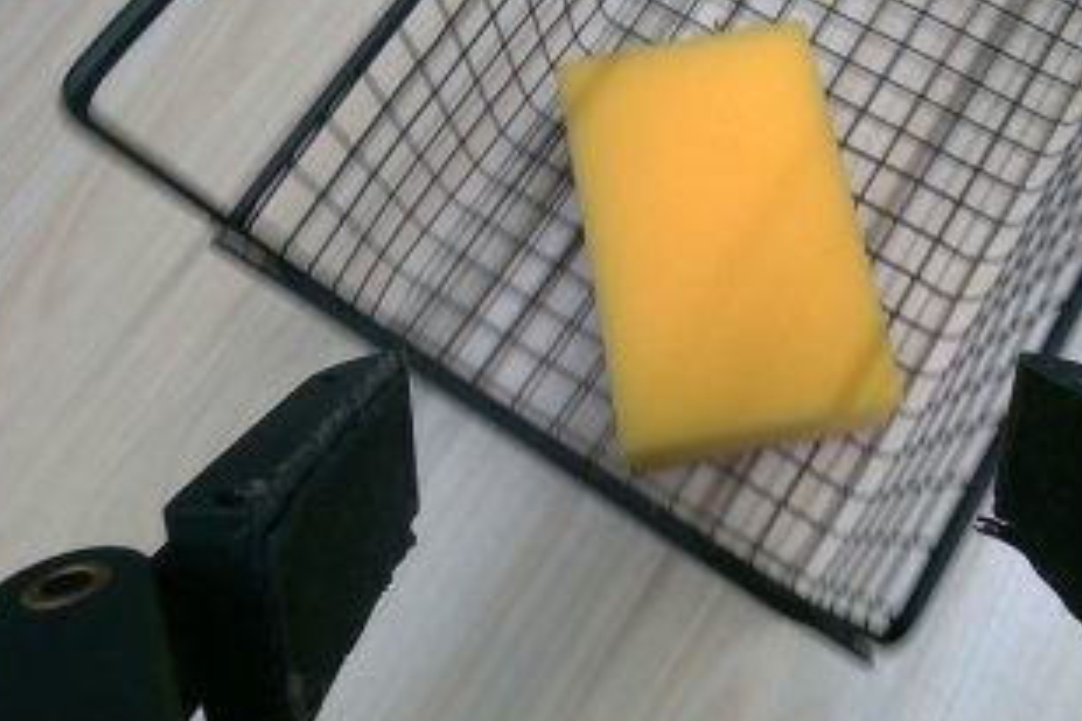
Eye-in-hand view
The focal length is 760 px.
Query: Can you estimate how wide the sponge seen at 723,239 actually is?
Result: Looks like 2.6 inches.
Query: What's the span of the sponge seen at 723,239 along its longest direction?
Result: 4.2 inches, roughly.
